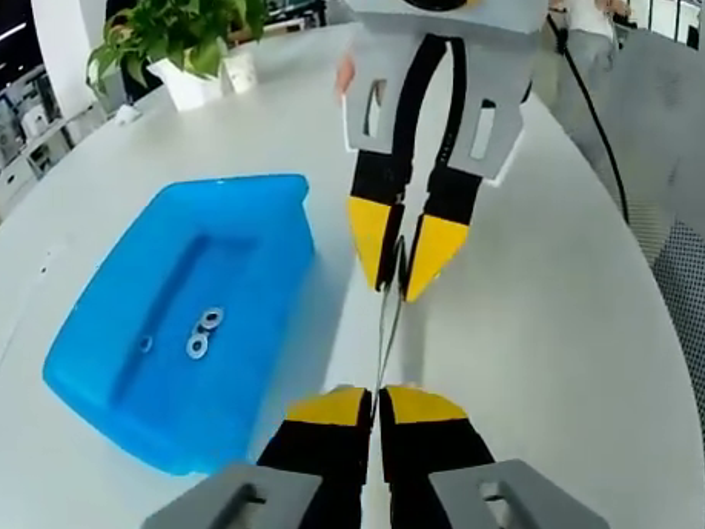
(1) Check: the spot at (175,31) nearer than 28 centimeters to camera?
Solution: nope
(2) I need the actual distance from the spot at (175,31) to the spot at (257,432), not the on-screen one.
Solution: 58.9 centimeters
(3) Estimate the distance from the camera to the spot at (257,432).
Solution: 13.6 centimeters
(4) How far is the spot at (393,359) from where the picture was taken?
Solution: 15.4 centimeters
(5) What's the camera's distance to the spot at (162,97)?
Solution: 75.3 centimeters
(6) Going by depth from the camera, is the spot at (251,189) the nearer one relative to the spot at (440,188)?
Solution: nope
